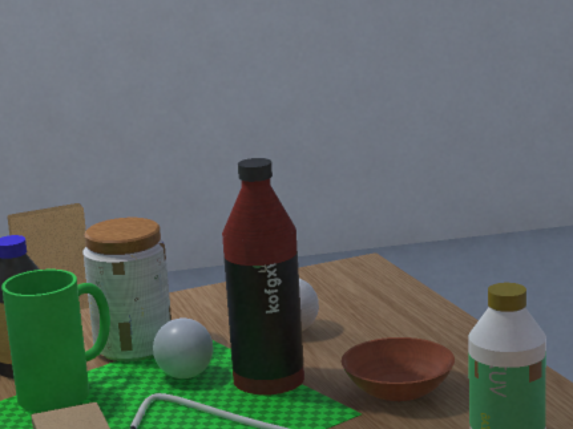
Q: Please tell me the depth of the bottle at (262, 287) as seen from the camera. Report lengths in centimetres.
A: In camera coordinates, the bottle at (262, 287) has a depth of 116.5 cm.
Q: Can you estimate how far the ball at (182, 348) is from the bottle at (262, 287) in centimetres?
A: Measured in 3D, the distance from the bottle at (262, 287) to the ball at (182, 348) is 10.4 cm.
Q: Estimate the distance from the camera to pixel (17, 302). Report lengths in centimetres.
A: From the lens, pixel (17, 302) is about 115.6 cm away.
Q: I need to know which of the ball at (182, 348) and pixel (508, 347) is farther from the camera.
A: As for the ball at (182, 348) and pixel (508, 347), the farther away is the ball at (182, 348).
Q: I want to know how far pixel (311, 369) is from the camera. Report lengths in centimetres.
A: From the lens, pixel (311, 369) is about 124.7 cm away.
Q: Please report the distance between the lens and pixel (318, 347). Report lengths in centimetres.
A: By my estimate, pixel (318, 347) is 129.6 cm from the camera.
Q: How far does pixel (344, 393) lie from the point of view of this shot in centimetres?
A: The distance from the camera to pixel (344, 393) is 119.4 cm.
